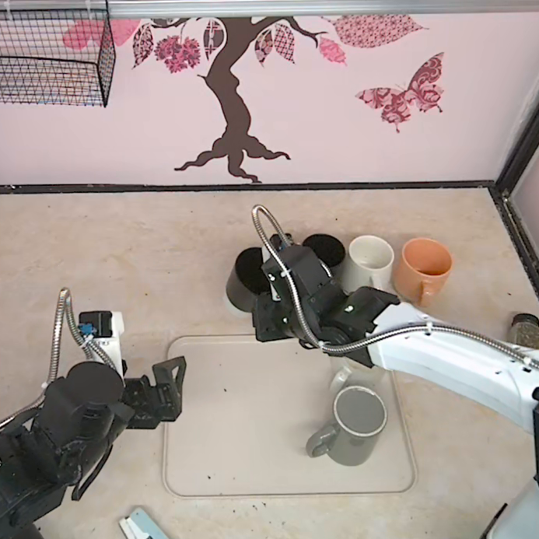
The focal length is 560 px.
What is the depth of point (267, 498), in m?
0.827
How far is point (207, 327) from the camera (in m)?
1.012
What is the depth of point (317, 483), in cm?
84.1
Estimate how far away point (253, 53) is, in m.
1.056
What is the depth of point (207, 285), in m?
1.083
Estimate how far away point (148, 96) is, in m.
1.111
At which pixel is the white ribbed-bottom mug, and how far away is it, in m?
(369, 262), 1.077 m
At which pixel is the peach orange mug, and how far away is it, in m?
(422, 275), 0.986 m
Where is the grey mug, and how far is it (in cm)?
(360, 414), 79.3 cm
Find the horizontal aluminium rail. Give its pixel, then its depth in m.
(292, 3), 0.954 m
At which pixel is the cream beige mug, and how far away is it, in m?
(358, 386), 0.819 m
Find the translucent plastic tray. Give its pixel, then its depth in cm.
(253, 404), 92.4 cm
